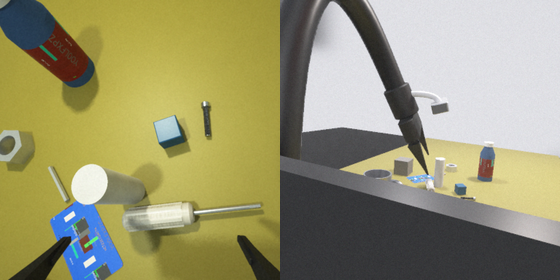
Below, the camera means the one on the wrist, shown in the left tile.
For alignment with the card, is a left correction of the hand required? yes
If I'm looking through this camera, how far away is the driver bit at pixel (58, 183)? approx. 25.1 centimeters
Work out how the tool tip must move in its own frame to touch the nut. 19.7 centimeters left, then 3.9 centimeters up, then 14.4 centimeters forward
If the jaws kept going straight ahead, would they pass within 4 centimeters of the bolt? no
Along the gripper's pointing direction, how far is the fingertip plane from the block at pixel (168, 131)? approx. 8.8 centimeters
Say the move that gets the fingers lined up with the cylinder. 3.5 centimeters left, then 2.9 centimeters up
